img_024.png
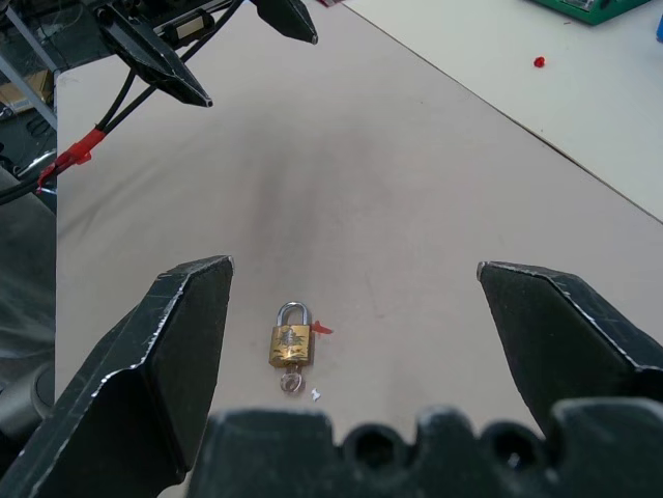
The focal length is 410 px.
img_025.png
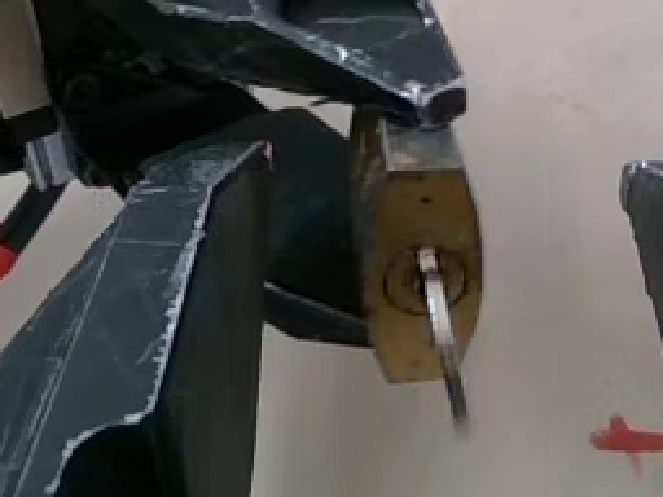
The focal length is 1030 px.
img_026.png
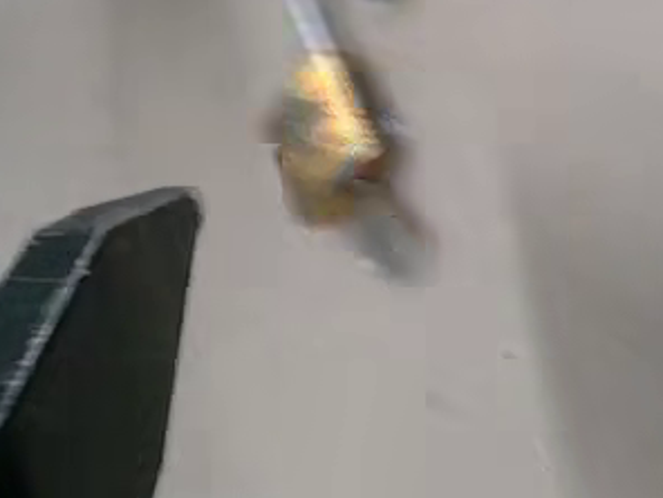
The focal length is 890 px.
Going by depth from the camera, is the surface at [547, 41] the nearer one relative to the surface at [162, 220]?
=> nope
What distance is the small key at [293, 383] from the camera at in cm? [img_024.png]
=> 22.7
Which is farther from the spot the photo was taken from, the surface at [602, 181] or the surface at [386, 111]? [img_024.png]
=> surface at [386, 111]
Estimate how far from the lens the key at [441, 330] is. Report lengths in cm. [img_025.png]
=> 11.2
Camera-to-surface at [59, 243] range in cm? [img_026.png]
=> 7.7
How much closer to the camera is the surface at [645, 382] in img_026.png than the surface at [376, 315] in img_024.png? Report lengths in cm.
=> 13.7
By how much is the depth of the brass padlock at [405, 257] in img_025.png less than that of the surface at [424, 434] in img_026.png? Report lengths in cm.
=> 3.3
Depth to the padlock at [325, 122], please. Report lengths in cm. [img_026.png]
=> 15.7
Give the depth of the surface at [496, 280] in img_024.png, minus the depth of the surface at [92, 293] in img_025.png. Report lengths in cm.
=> 2.3
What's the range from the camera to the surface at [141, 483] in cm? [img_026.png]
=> 8.2
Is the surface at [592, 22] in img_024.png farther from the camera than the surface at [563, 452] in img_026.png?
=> yep
